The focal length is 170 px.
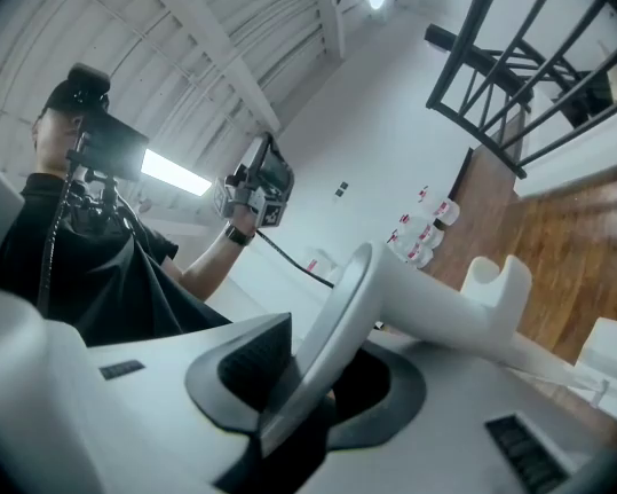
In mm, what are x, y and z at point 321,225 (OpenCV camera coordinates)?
(169, -290, 2279)

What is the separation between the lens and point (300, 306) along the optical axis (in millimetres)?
2225

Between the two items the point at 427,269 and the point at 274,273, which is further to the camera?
the point at 274,273

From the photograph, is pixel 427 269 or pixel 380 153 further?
pixel 380 153

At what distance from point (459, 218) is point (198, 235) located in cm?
341.3

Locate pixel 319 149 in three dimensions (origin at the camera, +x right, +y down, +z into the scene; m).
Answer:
(0.164, -1.372, 2.205)

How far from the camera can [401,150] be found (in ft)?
6.49

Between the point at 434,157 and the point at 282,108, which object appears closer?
the point at 434,157

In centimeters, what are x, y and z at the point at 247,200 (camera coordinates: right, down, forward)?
(-11.6, -8.9, 31.0)

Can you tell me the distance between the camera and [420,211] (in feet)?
6.36

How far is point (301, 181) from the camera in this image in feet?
7.52

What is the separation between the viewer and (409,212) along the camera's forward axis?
2.03m

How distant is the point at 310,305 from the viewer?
7.215ft

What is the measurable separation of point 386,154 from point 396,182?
0.43 meters

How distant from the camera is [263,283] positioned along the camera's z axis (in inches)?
91.01

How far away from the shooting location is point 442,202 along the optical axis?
163.7cm

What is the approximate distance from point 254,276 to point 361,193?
72.34 inches

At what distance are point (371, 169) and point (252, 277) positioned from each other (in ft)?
7.25

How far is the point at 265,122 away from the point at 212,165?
0.99m

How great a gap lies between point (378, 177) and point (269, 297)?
2186 mm

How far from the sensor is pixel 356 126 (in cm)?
206.9
